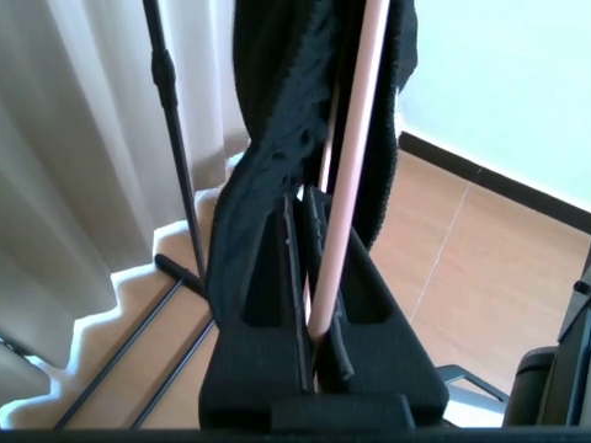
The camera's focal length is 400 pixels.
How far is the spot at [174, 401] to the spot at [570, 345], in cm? 96.8
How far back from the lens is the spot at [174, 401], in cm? 104.0
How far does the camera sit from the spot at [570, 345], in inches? 12.9
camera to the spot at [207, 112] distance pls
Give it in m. 1.123
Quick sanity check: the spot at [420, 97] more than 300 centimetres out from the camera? no
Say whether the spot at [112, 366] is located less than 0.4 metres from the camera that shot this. no
